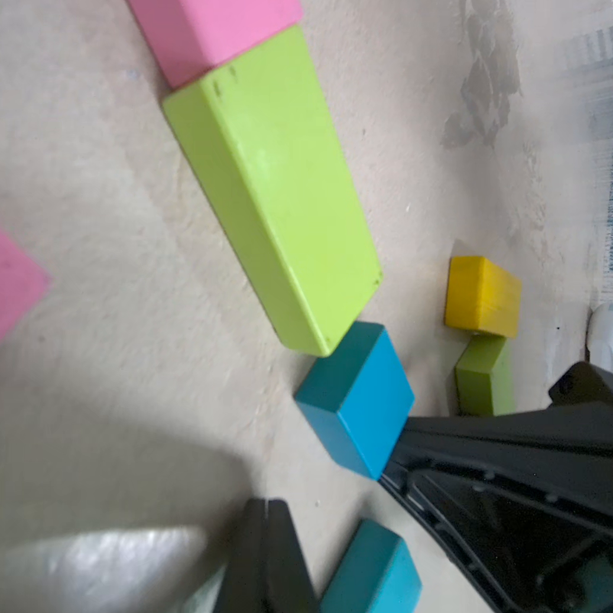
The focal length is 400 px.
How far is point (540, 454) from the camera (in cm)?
11.2
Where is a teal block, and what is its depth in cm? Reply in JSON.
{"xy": [373, 590], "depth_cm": 10.8}
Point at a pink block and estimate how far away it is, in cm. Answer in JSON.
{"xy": [212, 4], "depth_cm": 6.3}
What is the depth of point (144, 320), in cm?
7.1
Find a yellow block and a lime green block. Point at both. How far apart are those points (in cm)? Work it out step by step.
Yellow block: at (484, 289), depth: about 16.0 cm
Lime green block: at (251, 122), depth: about 7.0 cm
Gap across the image: about 9.3 cm
Depth gap = 16.0 - 7.0 = 9.0 cm
Distance = sqrt(gap across the image^2 + depth gap^2) = sqrt(9.3^2 + 9.0^2) = 12.9 cm
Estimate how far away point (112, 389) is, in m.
0.07
